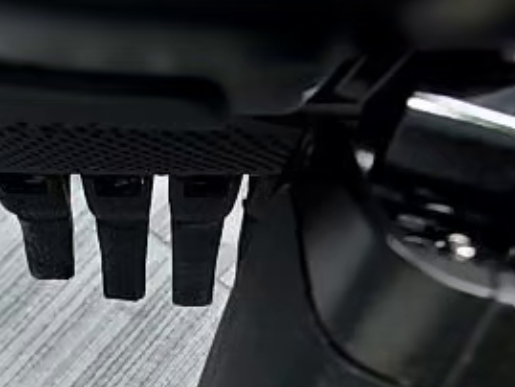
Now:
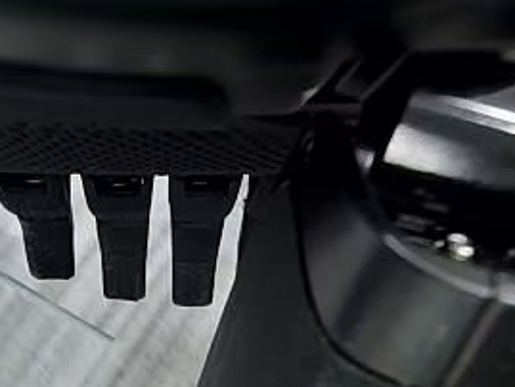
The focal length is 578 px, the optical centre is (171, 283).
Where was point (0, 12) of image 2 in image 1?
on the gripper
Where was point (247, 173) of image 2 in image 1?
on the gripper
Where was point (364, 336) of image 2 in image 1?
on the gripper
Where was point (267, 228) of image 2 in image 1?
on the gripper
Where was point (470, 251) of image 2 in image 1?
on the gripper
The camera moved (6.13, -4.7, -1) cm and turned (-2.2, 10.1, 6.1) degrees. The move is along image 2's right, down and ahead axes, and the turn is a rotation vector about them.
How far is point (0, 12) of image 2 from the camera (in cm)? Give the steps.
Same point in image 1: it moves with the camera, so can't triangulate
Depth by eye ≈ 4.8 cm
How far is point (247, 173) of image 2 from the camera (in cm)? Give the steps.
Same point in image 1: it moves with the camera, so can't triangulate
Depth by eye ≈ 8.5 cm
